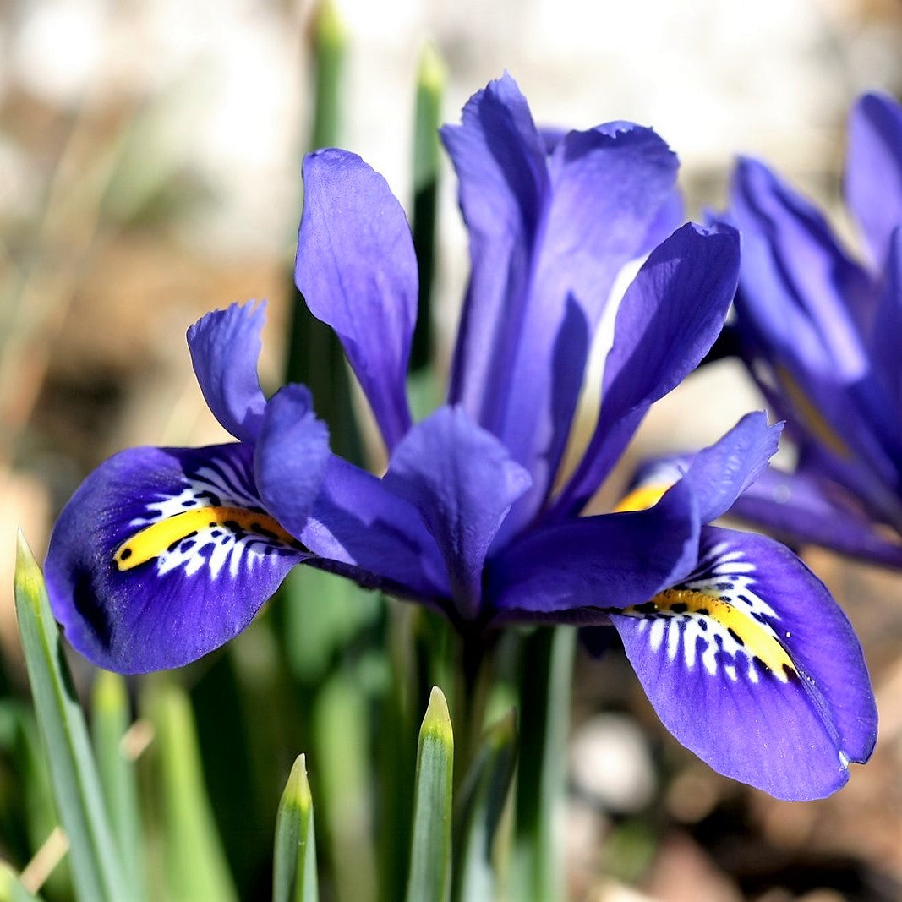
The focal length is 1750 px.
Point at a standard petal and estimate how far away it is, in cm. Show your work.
Pixel: (543, 265)
Edge pixels: (515, 516), (565, 134)
Apparent span = √((565 − 515)² + (516 − 134)²) = 385 px
Physical span ≈ 3.2 cm
Depth = focal length × physical span ÷ apparent span = 1750 × 3.2 ÷ 385 = 14.5 cm
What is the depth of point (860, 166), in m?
0.167
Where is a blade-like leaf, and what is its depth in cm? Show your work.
Pixel: (118, 773)
Edge pixels: (102, 670), (136, 899)
Apparent span = √((136 − 102)² + (899 − 670)²) = 232 px
Physical span ≈ 2.0 cm
Depth = focal length × physical span ÷ apparent span = 1750 × 2.0 ÷ 232 = 15.1 cm
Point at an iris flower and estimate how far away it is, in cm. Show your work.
Pixel: (488, 456)
Edge pixels: (204, 386), (842, 614)
Apparent span = √((842 − 204)² + (614 − 386)²) = 678 px
Physical span ≈ 5.2 cm
Depth = focal length × physical span ÷ apparent span = 1750 × 5.2 ÷ 678 = 13.4 cm
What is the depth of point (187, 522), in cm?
13.6
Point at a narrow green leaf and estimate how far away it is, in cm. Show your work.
Pixel: (427, 193)
Edge pixels: (424, 390), (429, 44)
Apparent span = √((429 − 424)² + (390 − 44)²) = 346 px
Physical span ≈ 3.2 cm
Depth = focal length × physical span ÷ apparent span = 1750 × 3.2 ÷ 346 = 16.2 cm
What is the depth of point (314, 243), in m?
0.134
